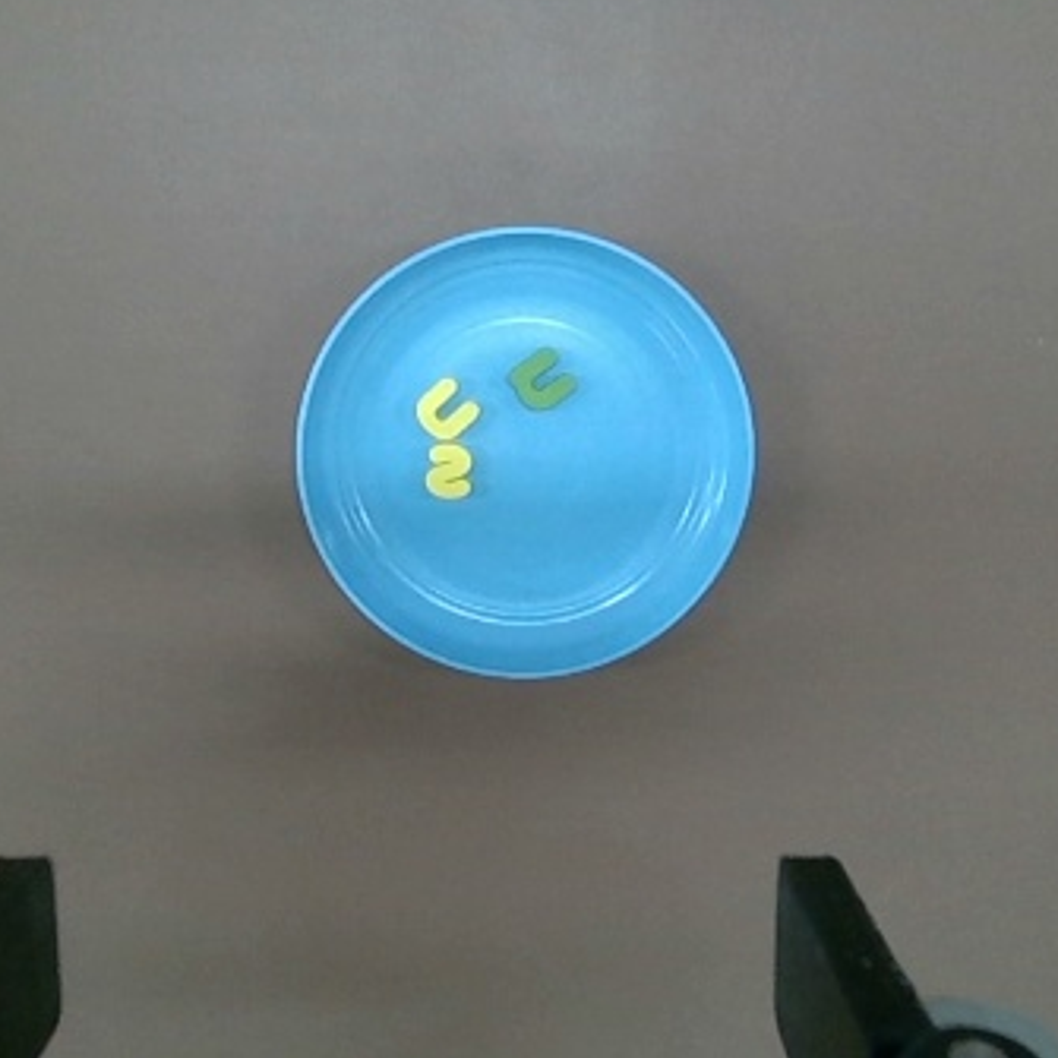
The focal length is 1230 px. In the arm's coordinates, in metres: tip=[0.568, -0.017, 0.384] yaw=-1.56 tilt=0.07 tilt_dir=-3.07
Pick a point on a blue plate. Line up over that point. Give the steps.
Blue plate: at (525, 516)
Going straight down, the gripper lands at: (469, 418)
Gap right in the picture ~ 0.025 m
Gap up in the picture ~ -0.045 m
Picture right, in the arm's axes = (cos(yaw), sin(yaw)) = (cos(-1.56), sin(-1.56)) = (0.011, -1.000)
Picture up, in the arm's axes = (-sin(yaw), cos(yaw)) = (1.000, 0.011)
Move = gap right * picture right + gap up * picture up = 0.025 * (0.011, -1.000) + (-0.045) * (1.000, 0.011) = (-0.045, -0.025) m
Goal = tip + move = (0.568, -0.017) + (-0.045, -0.025) = (0.523, -0.042) m
Length of the move = sqrt((-0.045)**2 + (-0.025)**2) = 0.051 m
Already lined up (within 0.02 m)? 0.051 >= 0.02, so no
